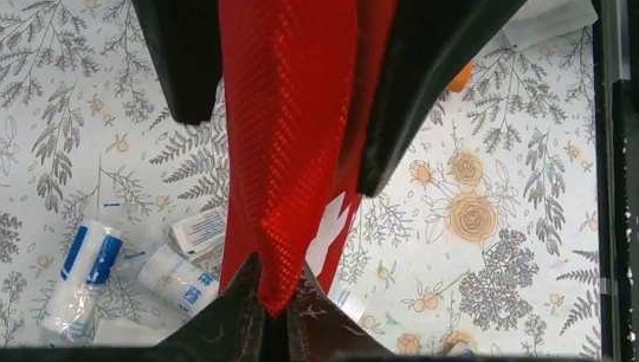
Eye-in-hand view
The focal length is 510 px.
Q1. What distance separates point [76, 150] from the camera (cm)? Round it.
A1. 40 cm

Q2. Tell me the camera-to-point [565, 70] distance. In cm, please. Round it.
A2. 47 cm

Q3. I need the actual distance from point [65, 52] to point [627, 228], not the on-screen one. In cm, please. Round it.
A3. 49 cm

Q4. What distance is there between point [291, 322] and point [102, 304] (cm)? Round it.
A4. 32 cm

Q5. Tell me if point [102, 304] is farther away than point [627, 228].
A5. No

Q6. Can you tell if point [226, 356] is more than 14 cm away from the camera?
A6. No

